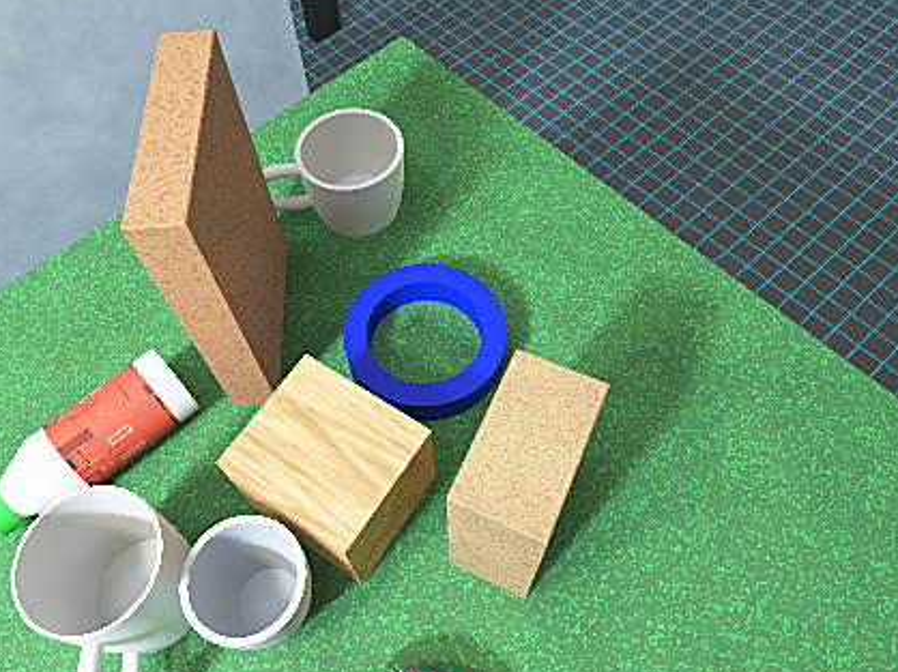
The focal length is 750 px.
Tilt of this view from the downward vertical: 29°
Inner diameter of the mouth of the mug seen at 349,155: 0.068 metres
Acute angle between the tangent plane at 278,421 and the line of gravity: 90°
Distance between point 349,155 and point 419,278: 0.127 metres
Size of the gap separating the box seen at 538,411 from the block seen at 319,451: 0.029 metres
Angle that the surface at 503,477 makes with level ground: 0°
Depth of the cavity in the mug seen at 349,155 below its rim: 0.059 metres
